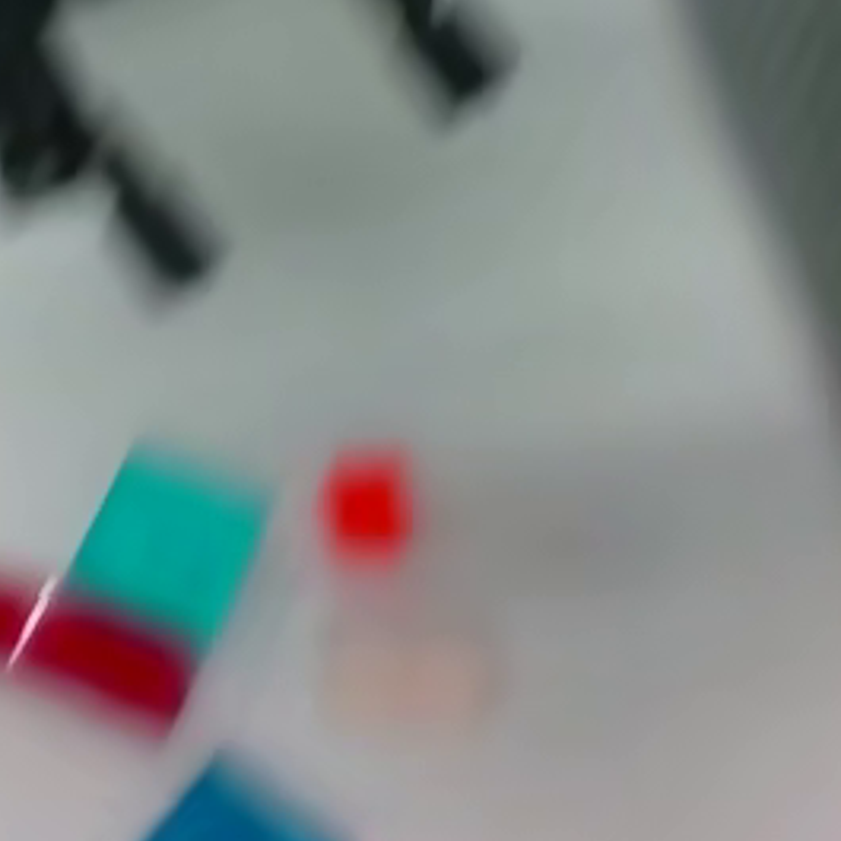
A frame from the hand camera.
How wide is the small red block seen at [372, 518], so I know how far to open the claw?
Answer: ~1.8 centimeters
